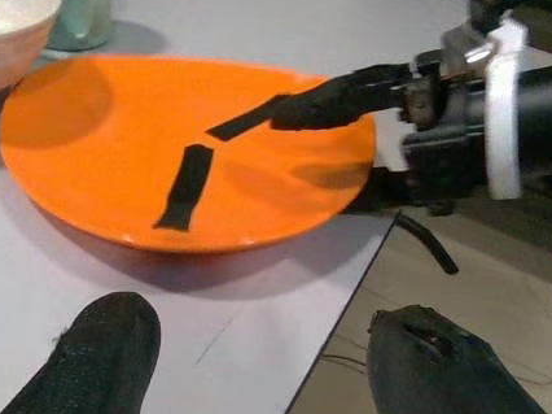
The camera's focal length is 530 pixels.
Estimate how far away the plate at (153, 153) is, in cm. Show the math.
Actual size ~ 19.6 cm
Opposite edges: (1, 142), (368, 169)
Apparent size = sqrt((368 - 1)**2 + (169 - 142)**2) = 368 px
Distance from the camera = focal length * actual size / apparent size = 530 * 19.6 / 368 = 28.2 cm
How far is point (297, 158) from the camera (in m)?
0.304
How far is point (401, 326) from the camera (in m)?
0.088
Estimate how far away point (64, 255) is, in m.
0.240
